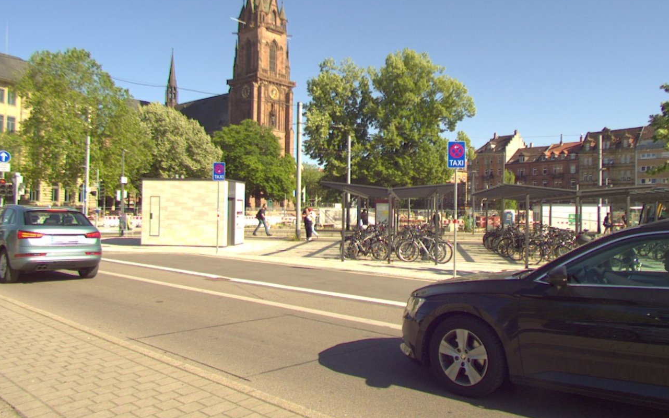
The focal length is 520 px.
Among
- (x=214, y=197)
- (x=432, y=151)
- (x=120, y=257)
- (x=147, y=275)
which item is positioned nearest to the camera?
(x=147, y=275)

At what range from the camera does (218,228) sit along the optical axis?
2229 centimetres

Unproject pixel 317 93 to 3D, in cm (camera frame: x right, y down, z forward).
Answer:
(-202, -1322, 6134)

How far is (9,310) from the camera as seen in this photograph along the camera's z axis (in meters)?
7.12

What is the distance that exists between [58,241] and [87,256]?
0.62 metres

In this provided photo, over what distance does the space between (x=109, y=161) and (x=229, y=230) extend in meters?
47.6

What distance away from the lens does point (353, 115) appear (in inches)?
2723

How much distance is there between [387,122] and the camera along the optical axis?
5876 centimetres

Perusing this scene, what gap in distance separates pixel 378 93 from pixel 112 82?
1307 inches

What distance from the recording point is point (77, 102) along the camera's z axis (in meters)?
61.9

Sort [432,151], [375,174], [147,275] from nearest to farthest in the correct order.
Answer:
[147,275]
[432,151]
[375,174]

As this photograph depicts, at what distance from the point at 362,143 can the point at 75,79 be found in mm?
34787

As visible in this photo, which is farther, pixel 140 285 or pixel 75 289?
pixel 140 285

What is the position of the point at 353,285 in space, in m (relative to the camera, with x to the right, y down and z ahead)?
(0.41, 1.61, 11.36)

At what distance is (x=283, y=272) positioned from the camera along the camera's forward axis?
1380 cm

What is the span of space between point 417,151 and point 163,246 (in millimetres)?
45270

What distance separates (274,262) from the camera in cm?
1651

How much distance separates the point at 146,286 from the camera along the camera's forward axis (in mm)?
11123

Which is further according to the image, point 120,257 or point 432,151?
point 432,151

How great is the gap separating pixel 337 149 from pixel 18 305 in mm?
53642

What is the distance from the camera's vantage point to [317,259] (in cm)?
1813

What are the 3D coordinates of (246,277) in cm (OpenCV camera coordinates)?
(-216, 162, 1294)
